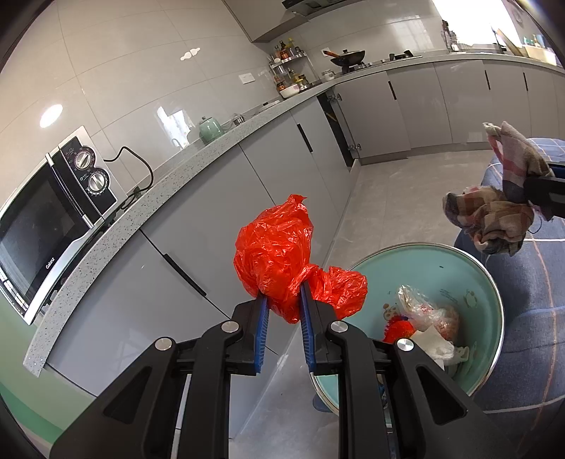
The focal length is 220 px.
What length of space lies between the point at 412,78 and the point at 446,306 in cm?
158.9

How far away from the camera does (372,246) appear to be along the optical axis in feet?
3.467

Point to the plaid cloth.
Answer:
(494, 215)

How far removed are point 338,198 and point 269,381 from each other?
3.277 feet

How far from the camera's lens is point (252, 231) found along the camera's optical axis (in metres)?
0.120

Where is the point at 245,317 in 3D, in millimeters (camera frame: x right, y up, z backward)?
(-16, -36, -87)

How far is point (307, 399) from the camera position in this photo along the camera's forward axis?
61.2cm

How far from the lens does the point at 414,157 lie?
58.25 inches

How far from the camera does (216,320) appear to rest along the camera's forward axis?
53.2 cm

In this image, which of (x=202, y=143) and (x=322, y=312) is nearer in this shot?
(x=322, y=312)

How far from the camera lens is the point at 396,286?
293mm

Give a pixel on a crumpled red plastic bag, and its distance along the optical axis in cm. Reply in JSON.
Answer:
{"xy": [279, 261], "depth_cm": 10.8}

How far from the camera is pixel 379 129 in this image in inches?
57.13

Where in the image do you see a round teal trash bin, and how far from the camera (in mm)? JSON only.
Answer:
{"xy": [459, 268], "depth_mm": 198}

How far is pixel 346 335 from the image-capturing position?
0.072 metres

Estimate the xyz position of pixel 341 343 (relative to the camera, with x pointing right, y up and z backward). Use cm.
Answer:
(2.1, -4.0, -7.0)

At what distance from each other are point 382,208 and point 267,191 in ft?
2.721

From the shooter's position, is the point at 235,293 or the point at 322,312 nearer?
the point at 322,312

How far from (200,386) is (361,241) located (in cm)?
115.9

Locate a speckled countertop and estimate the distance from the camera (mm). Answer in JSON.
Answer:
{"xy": [198, 159], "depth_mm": 486}

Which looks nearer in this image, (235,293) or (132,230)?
(132,230)
